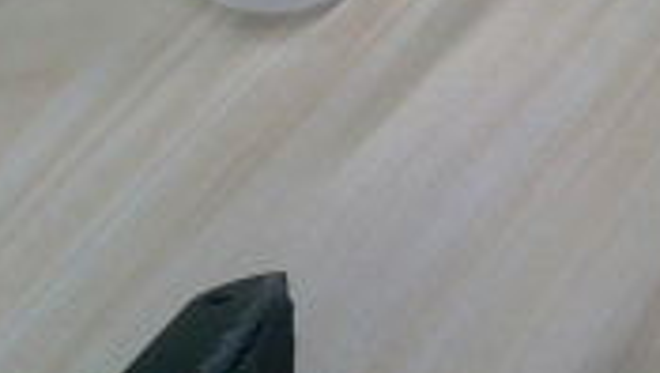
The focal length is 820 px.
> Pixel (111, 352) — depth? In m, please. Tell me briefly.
Estimated at 0.156m.
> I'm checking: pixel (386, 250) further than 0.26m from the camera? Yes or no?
no
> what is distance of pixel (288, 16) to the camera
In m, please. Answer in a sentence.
I'd say 0.200m.
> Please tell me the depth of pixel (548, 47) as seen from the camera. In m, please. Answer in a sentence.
That's 0.191m.
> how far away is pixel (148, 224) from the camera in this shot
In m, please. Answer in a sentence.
It's 0.171m away.
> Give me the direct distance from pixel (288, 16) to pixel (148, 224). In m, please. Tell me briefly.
approx 0.061m
